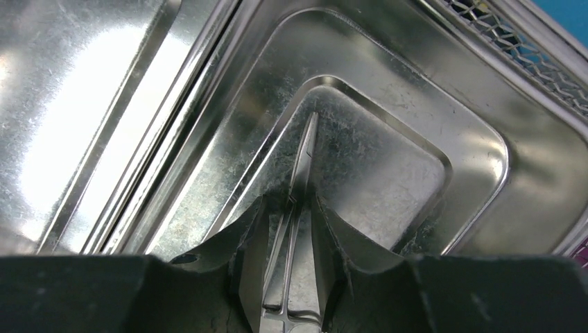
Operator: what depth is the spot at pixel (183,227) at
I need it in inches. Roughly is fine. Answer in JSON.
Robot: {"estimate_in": 6}
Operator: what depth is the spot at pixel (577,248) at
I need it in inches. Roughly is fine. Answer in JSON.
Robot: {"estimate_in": 5}
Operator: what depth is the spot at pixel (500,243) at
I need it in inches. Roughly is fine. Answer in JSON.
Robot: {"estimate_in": 6}
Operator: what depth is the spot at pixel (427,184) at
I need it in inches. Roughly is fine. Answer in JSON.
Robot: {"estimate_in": 6}
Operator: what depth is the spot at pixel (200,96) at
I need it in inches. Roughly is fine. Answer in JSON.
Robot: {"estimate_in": 6}
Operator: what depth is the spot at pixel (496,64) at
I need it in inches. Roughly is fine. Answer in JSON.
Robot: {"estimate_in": 4}
